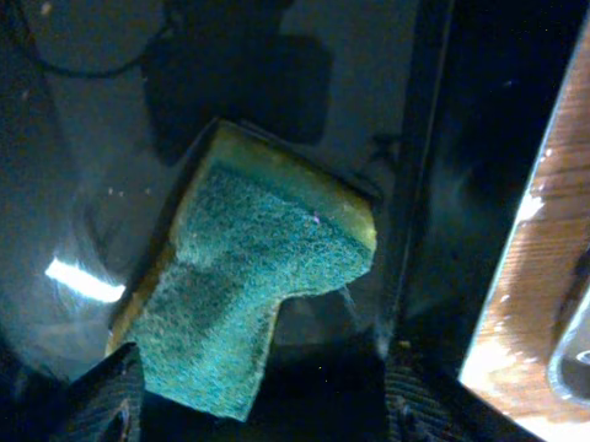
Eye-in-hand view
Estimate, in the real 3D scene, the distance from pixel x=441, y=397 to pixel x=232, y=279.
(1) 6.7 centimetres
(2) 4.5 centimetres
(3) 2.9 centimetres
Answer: 1
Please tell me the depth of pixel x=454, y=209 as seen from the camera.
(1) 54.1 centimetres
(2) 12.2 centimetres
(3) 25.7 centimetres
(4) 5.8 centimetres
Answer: 2
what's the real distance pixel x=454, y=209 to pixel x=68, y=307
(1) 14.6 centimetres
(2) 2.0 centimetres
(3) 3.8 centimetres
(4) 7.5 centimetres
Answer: 1
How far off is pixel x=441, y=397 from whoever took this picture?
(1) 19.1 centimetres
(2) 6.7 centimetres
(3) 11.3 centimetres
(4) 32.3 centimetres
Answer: 2
